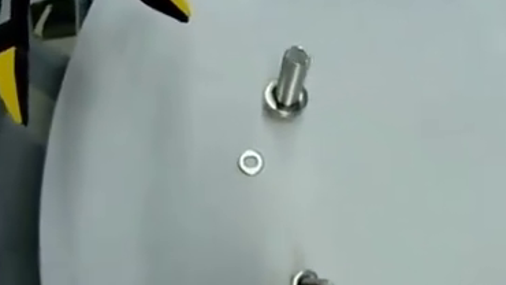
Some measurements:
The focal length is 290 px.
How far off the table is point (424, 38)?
It's 0.0 cm up.
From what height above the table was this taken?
The camera is at 21.5 cm.
